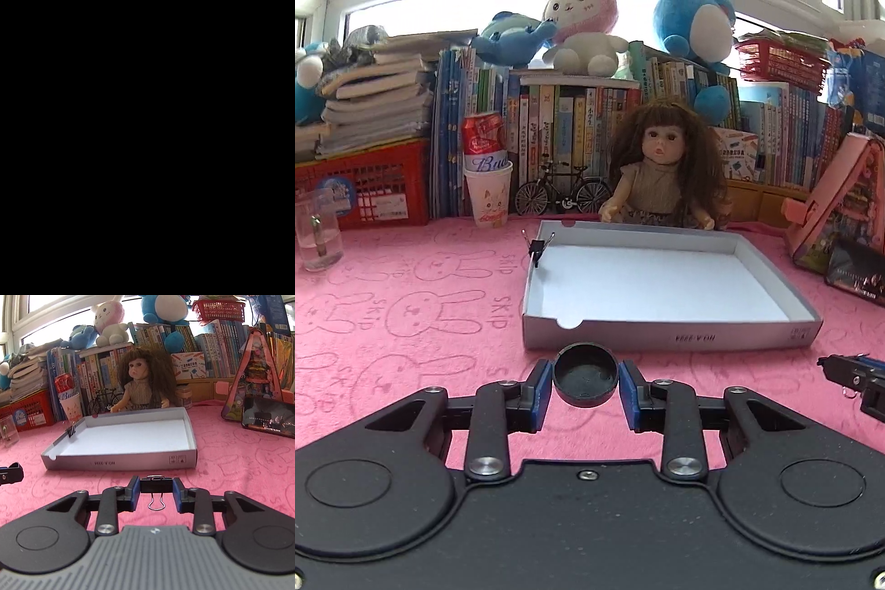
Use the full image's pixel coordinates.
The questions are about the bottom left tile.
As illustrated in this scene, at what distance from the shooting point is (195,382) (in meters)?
0.549

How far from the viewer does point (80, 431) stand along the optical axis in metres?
0.465

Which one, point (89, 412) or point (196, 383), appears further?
point (89, 412)

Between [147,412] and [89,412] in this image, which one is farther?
[89,412]

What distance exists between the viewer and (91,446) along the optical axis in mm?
379

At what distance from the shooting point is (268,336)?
427 millimetres

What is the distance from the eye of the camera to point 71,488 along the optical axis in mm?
256

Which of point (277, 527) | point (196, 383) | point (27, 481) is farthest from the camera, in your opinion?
point (196, 383)

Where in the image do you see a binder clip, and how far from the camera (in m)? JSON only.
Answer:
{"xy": [156, 485], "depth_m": 0.140}

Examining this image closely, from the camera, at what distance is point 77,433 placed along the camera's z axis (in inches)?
17.67

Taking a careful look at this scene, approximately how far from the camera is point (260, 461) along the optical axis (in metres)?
0.247

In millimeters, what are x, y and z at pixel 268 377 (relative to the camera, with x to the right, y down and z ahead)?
(297, -161, 317)

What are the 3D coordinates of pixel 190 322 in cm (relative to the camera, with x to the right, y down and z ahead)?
(17.4, -50.4, 55.9)

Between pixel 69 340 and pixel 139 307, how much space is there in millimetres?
339

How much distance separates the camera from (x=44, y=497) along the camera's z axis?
0.774 ft

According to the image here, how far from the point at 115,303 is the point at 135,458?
653 millimetres

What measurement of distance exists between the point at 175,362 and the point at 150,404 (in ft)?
0.599

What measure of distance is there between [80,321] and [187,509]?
916mm
